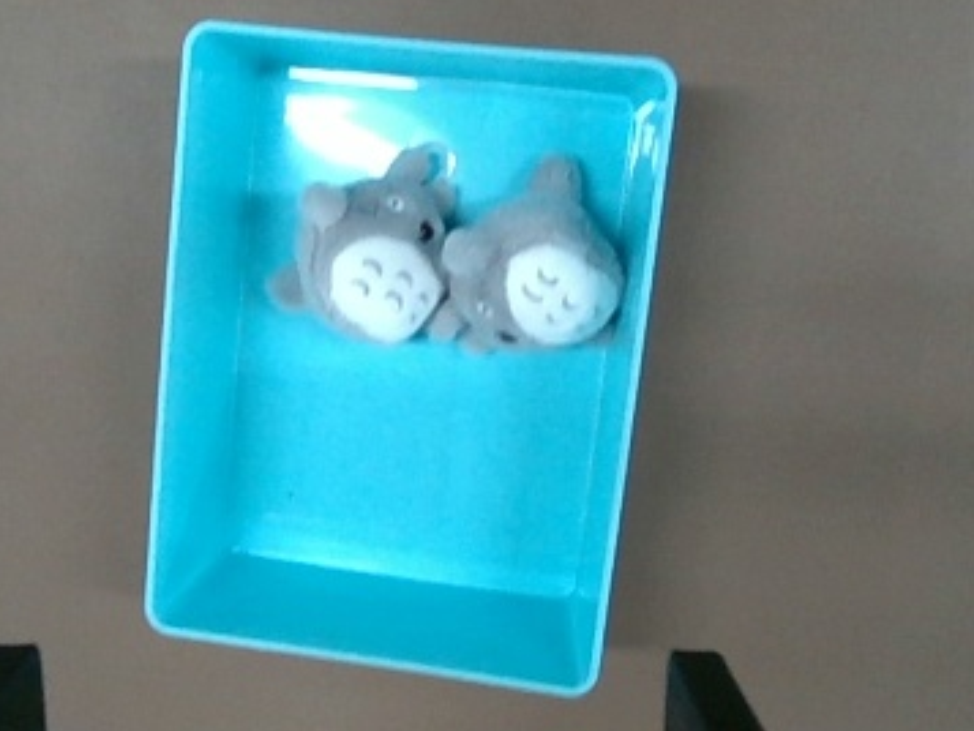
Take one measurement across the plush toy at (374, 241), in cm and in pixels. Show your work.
Actual size ~ 11.1 cm
Edges: (340, 332), (409, 148)
Size in pixels = sqrt((409 - 340)**2 + (332 - 148)**2) = 197 px
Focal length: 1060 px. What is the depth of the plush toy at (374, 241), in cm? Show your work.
Distance = focal length * actual size / size in pixels = 1060 * 11.1 / 197 = 59.7 cm
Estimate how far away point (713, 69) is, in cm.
59.2
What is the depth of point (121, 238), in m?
0.643
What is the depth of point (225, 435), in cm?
63.6
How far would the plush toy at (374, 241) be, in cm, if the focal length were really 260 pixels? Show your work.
Distance = focal length * actual size / size in pixels = 260 * 11.1 / 197 = 14.6 cm
